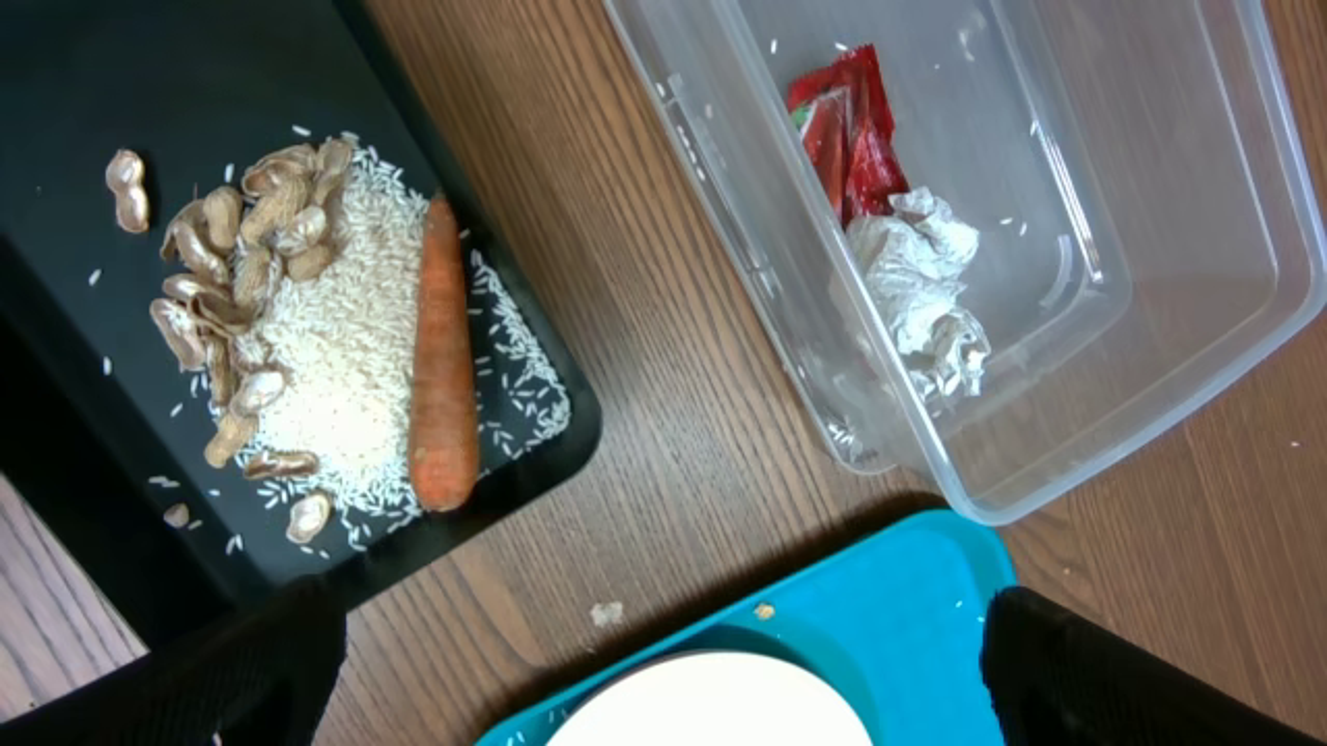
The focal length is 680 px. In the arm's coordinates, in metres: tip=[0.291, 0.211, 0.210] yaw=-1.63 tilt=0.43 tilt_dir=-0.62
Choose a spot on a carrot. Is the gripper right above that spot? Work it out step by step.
Carrot: at (444, 417)
Going straight down, the gripper lands at: (549, 405)
Offset right in the image ≈ -0.043 m
Offset up in the image ≈ 0.000 m
Image right, in the arm's axes = (cos(yaw), sin(yaw)) = (cos(-1.63), sin(-1.63)) = (-0.059, -0.998)
Image up, in the arm's axes = (-sin(yaw), cos(yaw)) = (0.998, -0.059)
Move = offset right × image right + offset up × image up = -0.043 × (-0.059, -0.998) + 0.000 × (0.998, -0.059) = (0.003, 0.043) m
Goal = tip + move = (0.291, 0.211) + (0.003, 0.043) = (0.294, 0.254) m
Length of the move = √(0.003² + 0.043²) = 0.043 m
Lined up (within 0.02 m)? 0.043 ≥ 0.02, so no
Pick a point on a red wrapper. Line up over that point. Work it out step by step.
Red wrapper: at (836, 94)
Going straight down, the gripper lands at: (549, 405)
Offset right in the image ≈ 0.119 m
Offset up in the image ≈ 0.135 m
Image right, in the arm's axes = (cos(yaw), sin(yaw)) = (cos(-1.63), sin(-1.63)) = (-0.059, -0.998)
Image up, in the arm's axes = (-sin(yaw), cos(yaw)) = (0.998, -0.059)
Move = offset right × image right + offset up × image up = 0.119 × (-0.059, -0.998) + 0.135 × (0.998, -0.059) = (0.128, -0.127) m
Goal = tip + move = (0.291, 0.211) + (0.128, -0.127) = (0.419, 0.084) m
Length of the move = √(0.128² + (-0.127)²) = 0.180 m
Lined up before the move (within 0.02 m)? 0.180 ≥ 0.02, so no
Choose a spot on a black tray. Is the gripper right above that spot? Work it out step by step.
Black tray: at (181, 81)
Going straight down, the gripper lands at: (549, 405)
Offset right in the image ≈ -0.140 m
Offset up in the image ≈ 0.130 m
Image right, in the arm's axes = (cos(yaw), sin(yaw)) = (cos(-1.63), sin(-1.63)) = (-0.059, -0.998)
Image up, in the arm's axes = (-sin(yaw), cos(yaw)) = (0.998, -0.059)
Move = offset right × image right + offset up × image up = -0.140 × (-0.059, -0.998) + 0.130 × (0.998, -0.059) = (0.138, 0.132) m
Goal = tip + move = (0.291, 0.211) + (0.138, 0.132) = (0.429, 0.343) m
Length of the move = √(0.138² + 0.132²) = 0.191 m
Lined up (within 0.02 m)? 0.191 ≥ 0.02, so no
